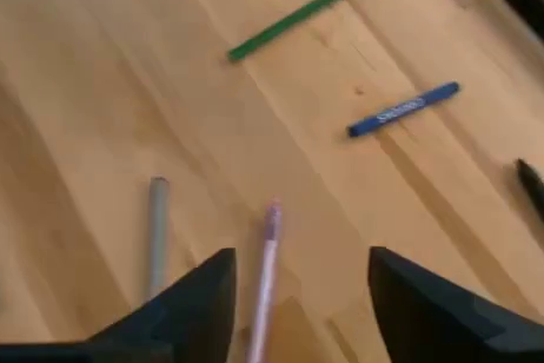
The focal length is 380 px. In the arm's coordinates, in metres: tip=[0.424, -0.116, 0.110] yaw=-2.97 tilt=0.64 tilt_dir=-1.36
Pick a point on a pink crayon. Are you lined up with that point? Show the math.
Pink crayon: pixel (263, 284)
Where the gripper would land if lowered straight down: (295, 285)
Offset right in the picture ~ -0.018 m
Offset up in the picture ~ 0.000 m
Picture right, in the arm's axes = (cos(yaw), sin(yaw)) = (cos(-2.97), sin(-2.97)) = (-0.985, -0.171)
Picture up, in the arm's axes = (-sin(yaw), cos(yaw)) = (0.171, -0.985)
Move = offset right * picture right + offset up * picture up = -0.018 * (-0.985, -0.171) + 0.000 * (0.171, -0.985) = (0.018, 0.003) m
Goal = tip + move = (0.424, -0.116) + (0.018, 0.003) = (0.442, -0.113) m
Distance to move = sqrt(0.018**2 + 0.003**2) = 0.018 m
Lined up (within 0.02 m)? 0.018 < 0.02, so yes
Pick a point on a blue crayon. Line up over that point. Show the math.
Blue crayon: pixel (403, 109)
Where the gripper would land if lowered straight down: (295, 285)
Offset right in the picture ~ 0.070 m
Offset up in the picture ~ 0.110 m
Picture right, in the arm's axes = (cos(yaw), sin(yaw)) = (cos(-2.97), sin(-2.97)) = (-0.985, -0.171)
Picture up, in the arm's axes = (-sin(yaw), cos(yaw)) = (0.171, -0.985)
Move = offset right * picture right + offset up * picture up = 0.070 * (-0.985, -0.171) + 0.110 * (0.171, -0.985) = (-0.050, -0.120) m
Goal = tip + move = (0.424, -0.116) + (-0.050, -0.120) = (0.374, -0.236) m
Distance to move = sqrt((-0.050)**2 + (-0.120)**2) = 0.130 m
Lined up before the move (within 0.02 m)? 0.130 >= 0.02, so no
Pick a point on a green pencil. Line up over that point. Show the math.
Green pencil: pixel (292, 19)
Where the gripper would land if lowered straight down: (295, 285)
Offset right in the picture ~ 0.000 m
Offset up in the picture ~ 0.177 m
Picture right, in the arm's axes = (cos(yaw), sin(yaw)) = (cos(-2.97), sin(-2.97)) = (-0.985, -0.171)
Picture up, in the arm's axes = (-sin(yaw), cos(yaw)) = (0.171, -0.985)
Move = offset right * picture right + offset up * picture up = 0.000 * (-0.985, -0.171) + 0.177 * (0.171, -0.985) = (0.030, -0.174) m
Goal = tip + move = (0.424, -0.116) + (0.030, -0.174) = (0.454, -0.290) m
Distance to move = sqrt(0.030**2 + (-0.174)**2) = 0.177 m
Lined up before the move (within 0.02 m)? 0.177 >= 0.02, so no
